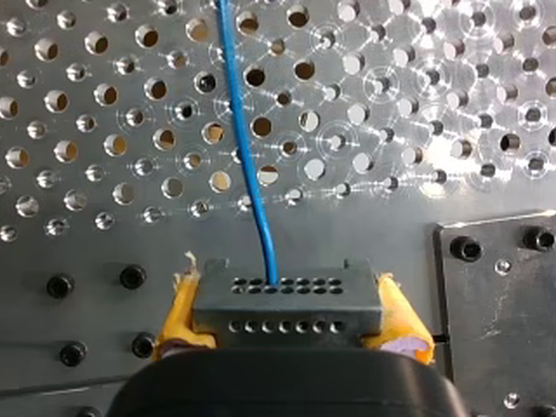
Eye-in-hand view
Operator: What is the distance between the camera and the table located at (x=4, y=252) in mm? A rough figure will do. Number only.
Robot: 220
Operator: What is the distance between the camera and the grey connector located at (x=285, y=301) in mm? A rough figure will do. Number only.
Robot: 111
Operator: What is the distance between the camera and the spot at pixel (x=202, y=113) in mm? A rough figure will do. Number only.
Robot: 214
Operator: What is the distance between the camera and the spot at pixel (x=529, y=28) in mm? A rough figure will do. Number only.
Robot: 212
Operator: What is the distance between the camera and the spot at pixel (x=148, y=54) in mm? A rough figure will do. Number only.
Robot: 210
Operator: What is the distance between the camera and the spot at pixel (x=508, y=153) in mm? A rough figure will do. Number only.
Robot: 218
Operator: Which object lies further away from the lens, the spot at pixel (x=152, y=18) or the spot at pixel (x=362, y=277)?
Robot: spot at pixel (x=152, y=18)
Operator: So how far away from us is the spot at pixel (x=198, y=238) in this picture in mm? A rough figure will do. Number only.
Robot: 220
